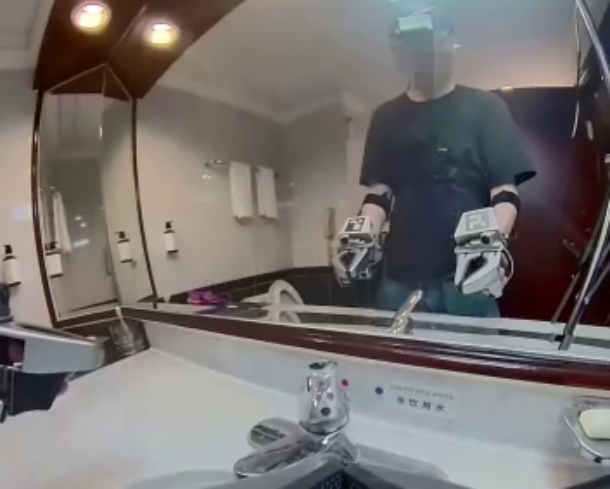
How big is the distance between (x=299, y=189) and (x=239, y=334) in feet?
5.676

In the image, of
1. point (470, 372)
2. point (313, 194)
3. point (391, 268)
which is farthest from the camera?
point (313, 194)

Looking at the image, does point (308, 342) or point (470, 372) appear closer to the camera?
point (470, 372)

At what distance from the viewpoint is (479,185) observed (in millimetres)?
684

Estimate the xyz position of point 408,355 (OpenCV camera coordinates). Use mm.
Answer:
(117, 122, 261)

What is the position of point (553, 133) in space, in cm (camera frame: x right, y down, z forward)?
(101.0, -56.4, 85.1)

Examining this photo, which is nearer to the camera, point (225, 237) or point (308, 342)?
point (308, 342)

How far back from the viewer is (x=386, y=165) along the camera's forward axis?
853 millimetres

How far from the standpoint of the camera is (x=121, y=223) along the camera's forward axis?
1.268 meters

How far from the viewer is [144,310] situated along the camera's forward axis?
0.738 meters

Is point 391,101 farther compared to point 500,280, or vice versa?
point 391,101

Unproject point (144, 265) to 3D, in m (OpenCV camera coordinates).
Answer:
(-0.845, 0.068, 1.318)

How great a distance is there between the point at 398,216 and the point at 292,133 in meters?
1.556

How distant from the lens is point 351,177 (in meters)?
1.890

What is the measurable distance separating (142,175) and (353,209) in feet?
4.290

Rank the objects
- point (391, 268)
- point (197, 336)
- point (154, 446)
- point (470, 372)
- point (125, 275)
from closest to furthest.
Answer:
point (470, 372), point (154, 446), point (197, 336), point (391, 268), point (125, 275)

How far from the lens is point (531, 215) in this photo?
78.0 centimetres

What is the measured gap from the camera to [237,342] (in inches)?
18.14

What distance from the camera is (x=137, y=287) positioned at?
50.30 inches

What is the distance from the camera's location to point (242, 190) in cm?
177.5

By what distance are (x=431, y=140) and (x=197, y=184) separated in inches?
51.81

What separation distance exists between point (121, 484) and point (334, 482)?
0.353 metres

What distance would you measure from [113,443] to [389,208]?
3.044ft
